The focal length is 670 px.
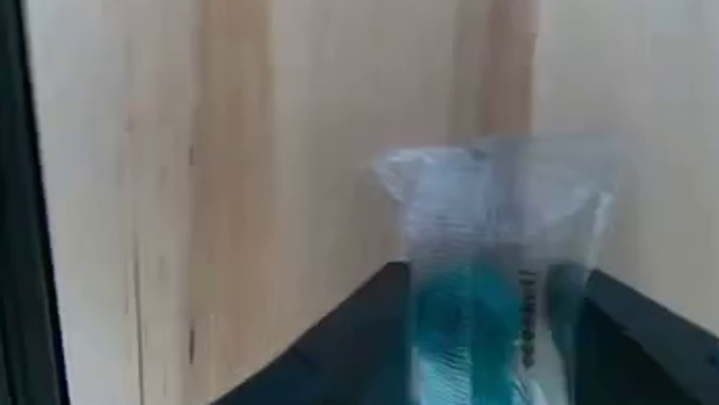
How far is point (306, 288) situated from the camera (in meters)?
0.115

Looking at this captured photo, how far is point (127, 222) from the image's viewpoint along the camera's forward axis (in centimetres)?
12.4

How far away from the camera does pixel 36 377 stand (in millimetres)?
141

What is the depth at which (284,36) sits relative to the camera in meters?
0.105

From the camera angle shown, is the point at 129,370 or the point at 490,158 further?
the point at 129,370

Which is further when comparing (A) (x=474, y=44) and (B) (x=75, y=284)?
(B) (x=75, y=284)

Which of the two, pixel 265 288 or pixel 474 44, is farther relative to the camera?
pixel 265 288

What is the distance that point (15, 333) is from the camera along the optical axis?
14.0 centimetres

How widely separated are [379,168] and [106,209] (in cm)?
5.3

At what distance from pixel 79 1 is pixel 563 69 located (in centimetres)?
8.1

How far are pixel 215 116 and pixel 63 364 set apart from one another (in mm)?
63

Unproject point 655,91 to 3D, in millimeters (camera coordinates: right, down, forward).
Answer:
(41, -15, 88)

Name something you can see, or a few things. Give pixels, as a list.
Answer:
- clear wrapper (426,329)

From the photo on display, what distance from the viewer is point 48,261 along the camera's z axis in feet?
0.436

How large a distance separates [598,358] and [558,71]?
0.040m

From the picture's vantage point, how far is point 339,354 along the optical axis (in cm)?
7.3

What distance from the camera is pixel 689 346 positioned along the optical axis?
0.072 meters

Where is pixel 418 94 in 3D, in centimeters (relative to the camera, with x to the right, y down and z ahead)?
(0.9, -1.6, 10.0)
